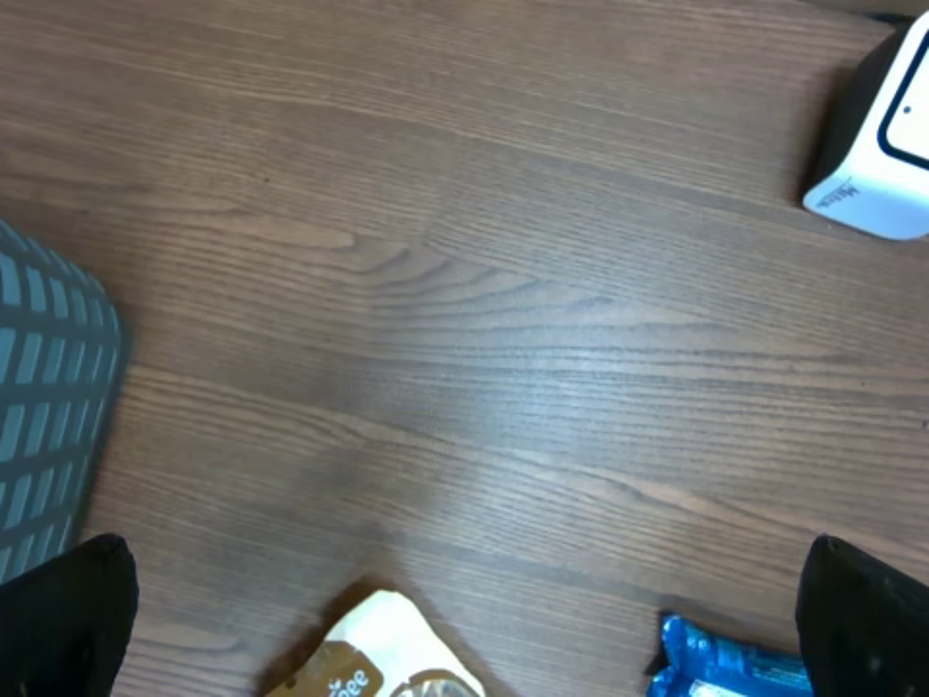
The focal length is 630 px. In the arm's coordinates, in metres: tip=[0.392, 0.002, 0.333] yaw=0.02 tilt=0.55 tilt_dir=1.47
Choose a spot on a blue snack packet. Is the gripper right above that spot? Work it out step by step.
Blue snack packet: pixel (719, 666)
Going straight down, the gripper lands at: (420, 442)
Error right in the image ≈ 0.198 m
Error up in the image ≈ -0.147 m
Image right, in the arm's axes = (cos(yaw), sin(yaw)) = (cos(0.02), sin(0.02)) = (1.000, 0.020)
Image up, in the arm's axes = (-sin(yaw), cos(yaw)) = (-0.020, 1.000)
Move = error right * image right + error up * image up = 0.198 * (1.000, 0.020) + (-0.147) * (-0.020, 1.000) = (0.201, -0.143) m
Goal = tip + move = (0.392, 0.002) + (0.201, -0.143) = (0.593, -0.141) m
Length of the move = sqrt(0.201^2 + (-0.143)^2) = 0.247 m
Lined up (within 0.02 m)? 0.247 >= 0.02, so no
